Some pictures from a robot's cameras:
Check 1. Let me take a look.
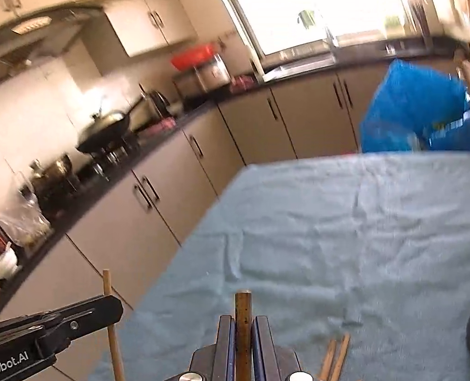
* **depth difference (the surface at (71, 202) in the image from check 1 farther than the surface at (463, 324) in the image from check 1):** 0.84 m
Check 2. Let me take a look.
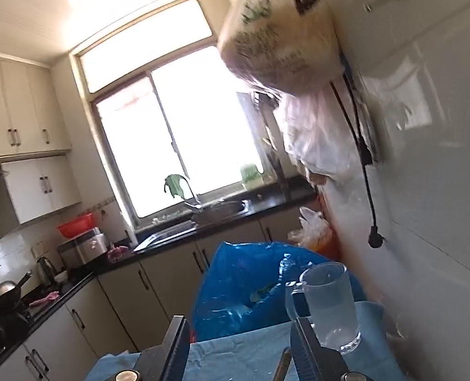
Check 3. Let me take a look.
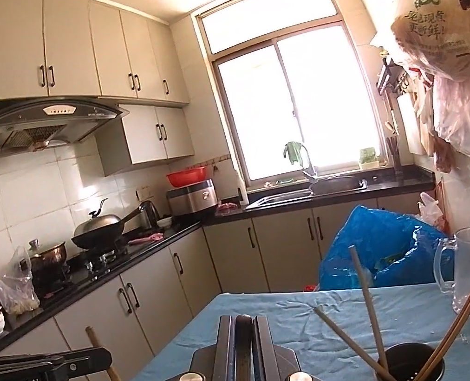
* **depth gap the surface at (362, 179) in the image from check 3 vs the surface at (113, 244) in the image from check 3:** 0.40 m
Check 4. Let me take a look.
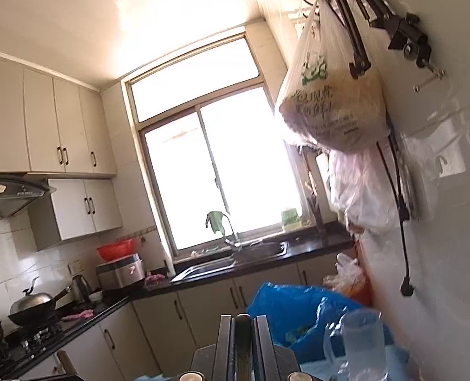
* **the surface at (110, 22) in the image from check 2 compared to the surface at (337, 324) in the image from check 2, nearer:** the surface at (337, 324) in the image from check 2
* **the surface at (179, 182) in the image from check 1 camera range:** 1.37 m
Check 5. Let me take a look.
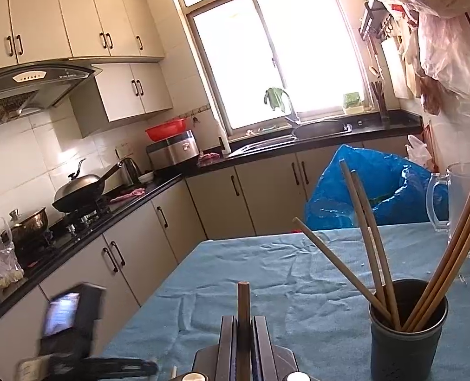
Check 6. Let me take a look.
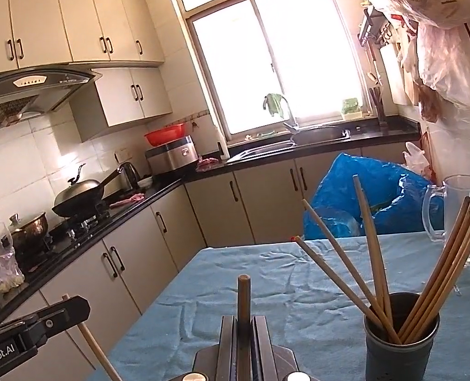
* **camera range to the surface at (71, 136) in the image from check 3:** 1.56 m
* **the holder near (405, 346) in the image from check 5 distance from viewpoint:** 0.19 m
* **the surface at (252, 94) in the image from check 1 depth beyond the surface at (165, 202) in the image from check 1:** 0.27 m
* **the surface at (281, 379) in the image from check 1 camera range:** 0.07 m
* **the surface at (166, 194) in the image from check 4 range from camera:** 2.37 m
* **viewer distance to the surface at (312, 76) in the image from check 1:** 1.34 m
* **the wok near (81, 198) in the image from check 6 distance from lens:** 1.31 m
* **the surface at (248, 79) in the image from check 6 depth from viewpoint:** 2.13 m
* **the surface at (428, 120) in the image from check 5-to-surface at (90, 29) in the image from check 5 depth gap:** 0.36 m
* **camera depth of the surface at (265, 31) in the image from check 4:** 2.13 m
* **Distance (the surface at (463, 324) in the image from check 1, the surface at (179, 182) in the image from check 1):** 1.29 m
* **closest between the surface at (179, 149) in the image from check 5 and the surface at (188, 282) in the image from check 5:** the surface at (188, 282) in the image from check 5
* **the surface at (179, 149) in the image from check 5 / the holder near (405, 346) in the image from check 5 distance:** 1.69 m
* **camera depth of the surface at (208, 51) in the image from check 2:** 2.03 m
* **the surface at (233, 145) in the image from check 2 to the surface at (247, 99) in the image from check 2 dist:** 0.36 m
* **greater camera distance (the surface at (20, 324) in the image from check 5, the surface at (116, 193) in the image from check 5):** the surface at (116, 193) in the image from check 5
